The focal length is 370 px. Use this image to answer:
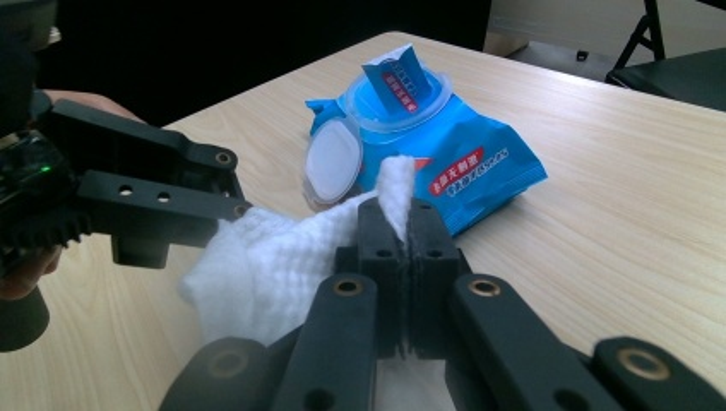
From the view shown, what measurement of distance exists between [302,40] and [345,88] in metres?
0.50

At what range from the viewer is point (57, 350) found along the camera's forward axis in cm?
24.9

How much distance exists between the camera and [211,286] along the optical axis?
87mm

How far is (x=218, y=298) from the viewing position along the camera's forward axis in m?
0.09

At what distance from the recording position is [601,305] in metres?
0.22

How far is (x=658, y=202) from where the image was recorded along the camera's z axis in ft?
0.91

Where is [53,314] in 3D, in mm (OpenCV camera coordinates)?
(-227, 81, 271)

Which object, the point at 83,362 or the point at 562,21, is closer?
the point at 83,362

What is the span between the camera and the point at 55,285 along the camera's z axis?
0.29 metres

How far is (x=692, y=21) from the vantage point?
1.15m

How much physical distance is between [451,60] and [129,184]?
48.3 centimetres

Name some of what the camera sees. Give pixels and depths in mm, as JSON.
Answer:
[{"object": "blue wet-wipe packet", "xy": [463, 163], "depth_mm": 247}, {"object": "white wet wipe", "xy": [266, 264], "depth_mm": 92}]

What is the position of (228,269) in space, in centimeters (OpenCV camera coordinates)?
(-3.2, 1.6, 8.9)

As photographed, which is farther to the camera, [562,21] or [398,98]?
[562,21]

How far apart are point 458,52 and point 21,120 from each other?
0.53 meters

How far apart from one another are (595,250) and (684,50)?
4.612 ft

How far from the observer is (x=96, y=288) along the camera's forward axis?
0.28m

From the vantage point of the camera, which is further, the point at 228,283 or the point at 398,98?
the point at 398,98
